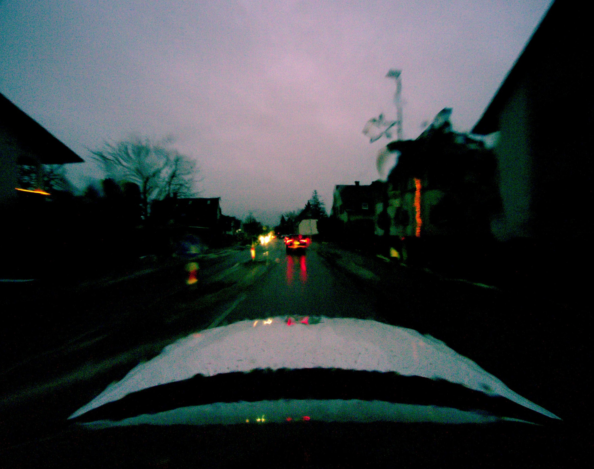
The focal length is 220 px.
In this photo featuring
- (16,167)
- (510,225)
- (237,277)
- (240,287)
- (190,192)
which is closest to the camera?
(240,287)

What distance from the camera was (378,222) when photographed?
2465 cm

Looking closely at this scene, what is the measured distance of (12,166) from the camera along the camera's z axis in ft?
40.6

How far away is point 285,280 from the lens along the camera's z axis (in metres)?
7.50

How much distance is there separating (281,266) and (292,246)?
7.79 metres

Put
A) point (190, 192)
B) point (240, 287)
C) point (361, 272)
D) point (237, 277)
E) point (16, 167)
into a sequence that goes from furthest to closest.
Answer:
point (190, 192) > point (16, 167) > point (361, 272) > point (237, 277) > point (240, 287)

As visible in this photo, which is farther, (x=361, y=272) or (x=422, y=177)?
(x=422, y=177)

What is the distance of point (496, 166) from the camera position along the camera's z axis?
10.2 metres

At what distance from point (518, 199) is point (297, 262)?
1390cm

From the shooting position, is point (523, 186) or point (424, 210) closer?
point (523, 186)

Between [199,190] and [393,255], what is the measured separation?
62.2 feet

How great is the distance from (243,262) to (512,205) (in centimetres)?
1268

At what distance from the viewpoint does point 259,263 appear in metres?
11.7

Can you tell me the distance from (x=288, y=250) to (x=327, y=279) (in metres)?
11.6

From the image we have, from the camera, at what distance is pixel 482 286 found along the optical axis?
5.27 m

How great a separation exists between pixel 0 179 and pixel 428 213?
26252mm

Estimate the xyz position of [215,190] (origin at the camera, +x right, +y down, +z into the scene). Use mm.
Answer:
(-2193, -1082, 5714)

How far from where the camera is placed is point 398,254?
10.3 metres

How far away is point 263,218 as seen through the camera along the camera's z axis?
1213 cm

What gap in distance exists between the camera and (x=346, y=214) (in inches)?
1470

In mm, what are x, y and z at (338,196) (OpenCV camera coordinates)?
(6962, -6778, 41337)

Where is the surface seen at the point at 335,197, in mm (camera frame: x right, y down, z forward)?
(6535, -6822, 42639)

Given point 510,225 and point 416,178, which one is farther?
point 416,178
